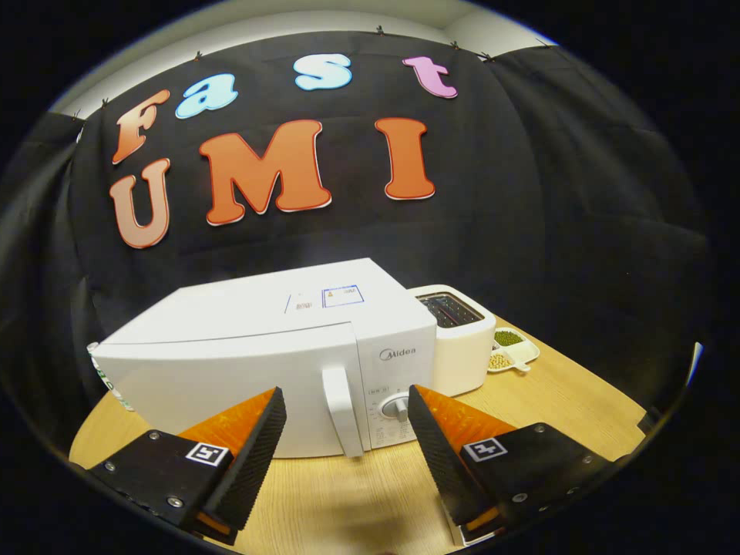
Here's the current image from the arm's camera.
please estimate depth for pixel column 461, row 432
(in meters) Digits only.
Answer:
0.085
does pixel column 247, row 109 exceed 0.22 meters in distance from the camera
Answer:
yep
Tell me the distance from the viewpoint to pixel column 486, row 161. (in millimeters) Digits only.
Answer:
672
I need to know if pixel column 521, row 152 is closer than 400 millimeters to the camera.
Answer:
nope
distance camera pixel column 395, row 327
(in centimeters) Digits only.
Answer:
20.2
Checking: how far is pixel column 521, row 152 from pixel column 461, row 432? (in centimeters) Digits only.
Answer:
99.3
